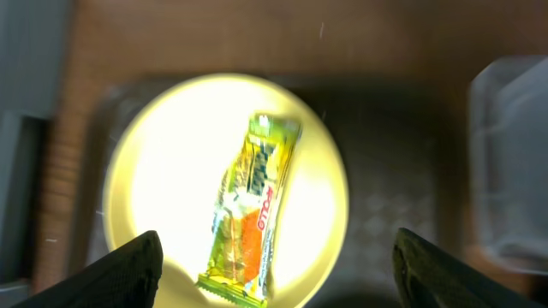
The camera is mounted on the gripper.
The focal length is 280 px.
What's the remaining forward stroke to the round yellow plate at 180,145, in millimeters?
138

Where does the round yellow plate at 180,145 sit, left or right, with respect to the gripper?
left

